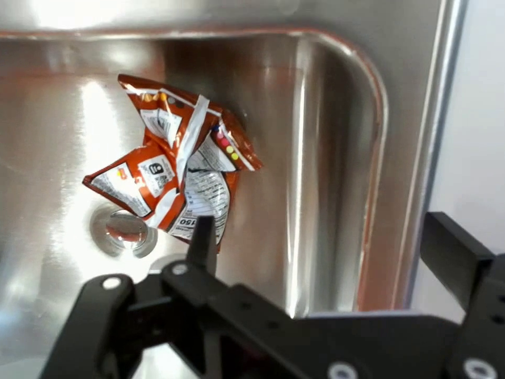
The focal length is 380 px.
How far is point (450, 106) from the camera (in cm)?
20.6
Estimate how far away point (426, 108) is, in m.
0.20
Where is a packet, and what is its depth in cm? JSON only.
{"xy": [179, 163], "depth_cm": 27.0}
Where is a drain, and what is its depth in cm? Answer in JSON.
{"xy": [122, 235], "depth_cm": 38.9}
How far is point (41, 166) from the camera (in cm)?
36.1
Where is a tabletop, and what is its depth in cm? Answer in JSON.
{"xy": [500, 147], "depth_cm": 21.2}
